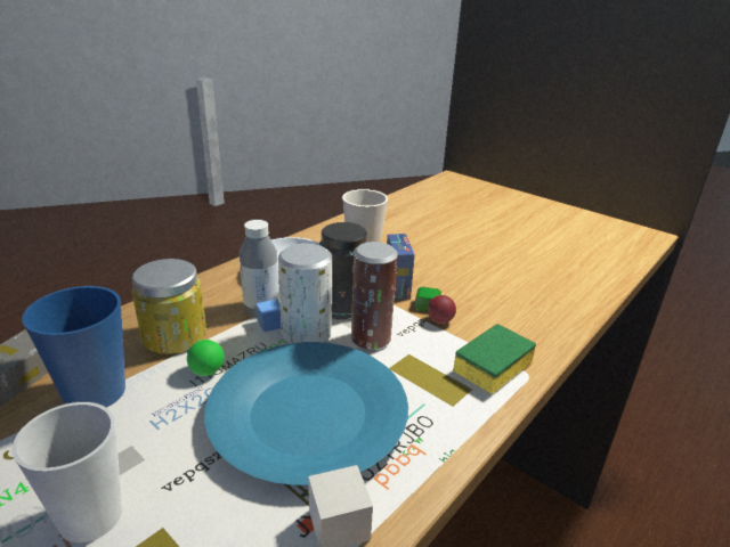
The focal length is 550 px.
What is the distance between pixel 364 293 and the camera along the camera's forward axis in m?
0.670

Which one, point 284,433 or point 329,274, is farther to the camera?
point 329,274

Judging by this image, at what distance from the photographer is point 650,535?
138.5cm

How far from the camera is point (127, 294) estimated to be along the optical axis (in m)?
2.267

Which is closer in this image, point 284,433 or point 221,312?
point 284,433

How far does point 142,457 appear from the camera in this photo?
0.548 metres

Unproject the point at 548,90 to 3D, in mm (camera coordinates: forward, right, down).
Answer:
(1124, 372, -372)

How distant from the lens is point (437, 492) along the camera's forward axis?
525 millimetres

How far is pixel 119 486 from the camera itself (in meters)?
0.477

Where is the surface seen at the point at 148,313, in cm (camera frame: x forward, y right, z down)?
(65.6, -25.7, 4.8)

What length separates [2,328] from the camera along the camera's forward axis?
2.033 meters

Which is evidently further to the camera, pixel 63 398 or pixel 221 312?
pixel 221 312

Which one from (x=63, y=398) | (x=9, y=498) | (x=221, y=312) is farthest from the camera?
(x=221, y=312)

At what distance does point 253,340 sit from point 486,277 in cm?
39.0

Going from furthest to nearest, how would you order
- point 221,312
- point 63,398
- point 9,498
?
1. point 221,312
2. point 63,398
3. point 9,498

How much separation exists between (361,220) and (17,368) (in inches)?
19.31

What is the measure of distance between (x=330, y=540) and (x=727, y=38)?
97.7 cm

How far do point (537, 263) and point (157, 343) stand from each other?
616 mm

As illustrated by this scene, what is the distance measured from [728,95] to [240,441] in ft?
3.123

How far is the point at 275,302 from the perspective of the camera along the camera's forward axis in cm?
75.1

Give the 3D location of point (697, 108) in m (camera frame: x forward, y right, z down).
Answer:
(0.967, 0.582, -0.288)

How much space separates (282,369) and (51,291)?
1.998 m

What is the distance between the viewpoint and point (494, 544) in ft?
4.421
